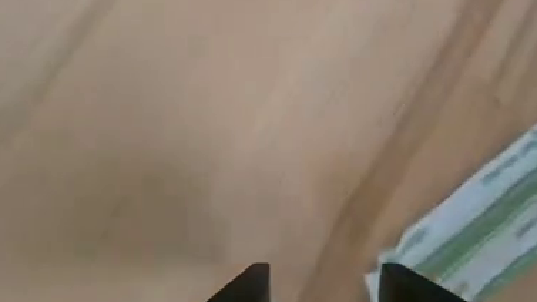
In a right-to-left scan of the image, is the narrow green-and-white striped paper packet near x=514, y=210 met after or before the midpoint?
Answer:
Before.
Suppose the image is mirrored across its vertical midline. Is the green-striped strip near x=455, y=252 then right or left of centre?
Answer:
Left.
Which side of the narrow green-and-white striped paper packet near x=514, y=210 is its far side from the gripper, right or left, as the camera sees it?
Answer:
Right.
